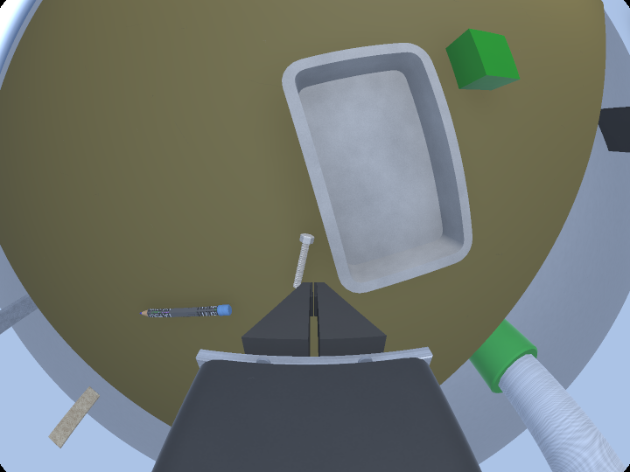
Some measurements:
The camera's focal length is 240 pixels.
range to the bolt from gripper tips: 49 mm
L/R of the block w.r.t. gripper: Right
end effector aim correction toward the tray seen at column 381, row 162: 51 mm to the right, 78 mm up
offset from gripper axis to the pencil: 117 mm to the left, 52 mm down
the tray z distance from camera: 173 mm
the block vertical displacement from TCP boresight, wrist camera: 164 mm up
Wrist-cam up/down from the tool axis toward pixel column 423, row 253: Up
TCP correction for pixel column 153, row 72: 147 mm to the left, 175 mm up
